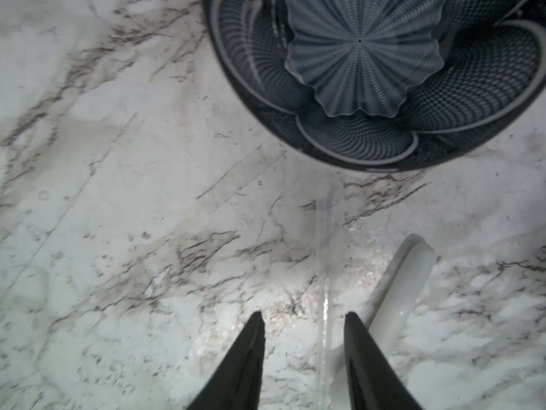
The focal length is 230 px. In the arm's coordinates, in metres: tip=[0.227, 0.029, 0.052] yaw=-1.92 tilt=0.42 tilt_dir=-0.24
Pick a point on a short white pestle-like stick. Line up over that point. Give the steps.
Short white pestle-like stick: pixel (397, 293)
Going straight down, the gripper lands at: (306, 281)
Error right in the image ≈ 0.050 m
Error up in the image ≈ -0.002 m
Image right, in the arm's axes = (cos(yaw), sin(yaw)) = (cos(-1.92), sin(-1.92)) = (-0.342, -0.940)
Image up, in the arm's axes = (-sin(yaw), cos(yaw)) = (0.940, -0.342)
Move = error right × image right + error up × image up = 0.050 × (-0.342, -0.940) + (-0.002) × (0.940, -0.342) = (-0.019, -0.046) m
Target = tip + move = (0.227, 0.029) + (-0.019, -0.046) = (0.208, -0.017) m
Distance to move = √((-0.019)² + (-0.046)²) = 0.050 m
Lined up already (within 0.02 m)? 0.050 ≥ 0.02, so no
